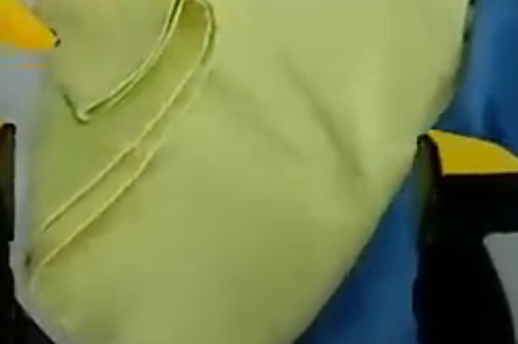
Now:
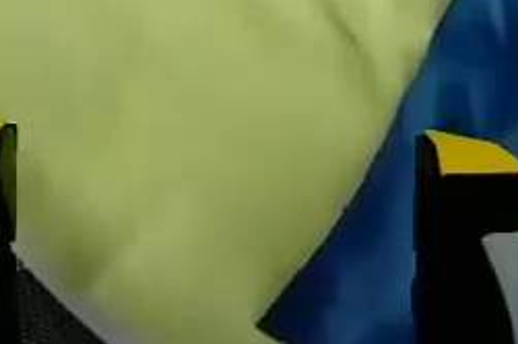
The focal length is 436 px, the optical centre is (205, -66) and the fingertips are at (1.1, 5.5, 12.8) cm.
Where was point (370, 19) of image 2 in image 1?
[361, 139]
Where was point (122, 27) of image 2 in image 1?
[136, 128]
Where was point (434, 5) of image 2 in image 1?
[420, 127]
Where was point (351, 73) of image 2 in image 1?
[343, 185]
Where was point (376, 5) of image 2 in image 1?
[369, 125]
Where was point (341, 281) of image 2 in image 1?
out of view
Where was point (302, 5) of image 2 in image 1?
[303, 120]
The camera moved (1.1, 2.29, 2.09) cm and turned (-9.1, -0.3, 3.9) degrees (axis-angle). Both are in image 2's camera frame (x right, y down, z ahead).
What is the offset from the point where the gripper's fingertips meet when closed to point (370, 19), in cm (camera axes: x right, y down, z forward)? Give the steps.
Same point in image 1: (361, 139)
Lens distortion: too large to triangulate
Depth by eye ≈ 16.0 cm
Right of the camera ≈ 6.5 cm
Down from the camera ≈ 3.3 cm
From the fingertips = (right, down, depth) - fingertips = (6.5, 3.3, 16.0) - (1.1, 5.5, 12.8) = (5.4, -2.2, 3.2) cm
Between the fingers? no
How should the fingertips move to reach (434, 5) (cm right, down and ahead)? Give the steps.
Same point in image 1: (420, 127)
Lens distortion: too large to triangulate
Depth by eye ≈ 15.8 cm
Right of the camera ≈ 9.3 cm
Down from the camera ≈ 2.9 cm
From the fingertips = (right, down, depth) - fingertips = (9.3, 2.9, 15.8) - (1.1, 5.5, 12.8) = (8.2, -2.6, 3.0) cm
Between the fingers? no
